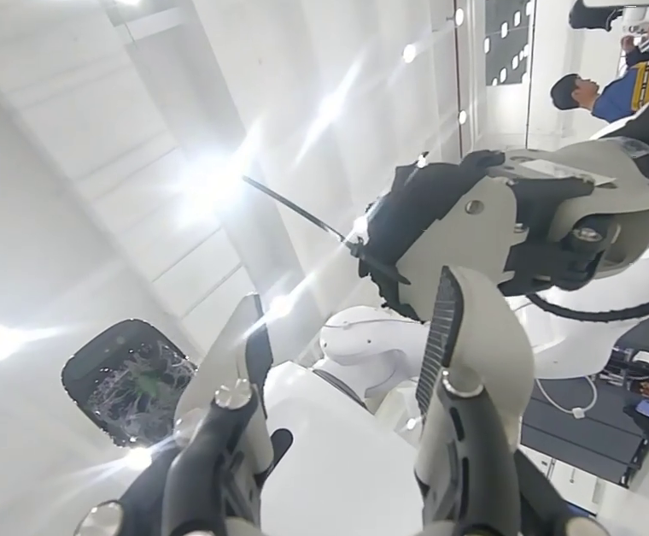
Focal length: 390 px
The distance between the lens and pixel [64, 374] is 0.54 m.
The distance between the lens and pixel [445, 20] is 6.83 m.
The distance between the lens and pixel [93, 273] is 4.31 m.
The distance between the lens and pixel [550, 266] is 0.14 m.
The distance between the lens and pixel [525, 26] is 6.56 m.
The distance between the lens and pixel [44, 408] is 3.97 m.
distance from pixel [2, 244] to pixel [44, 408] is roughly 1.68 m
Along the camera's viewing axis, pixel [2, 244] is 3.81 m out.
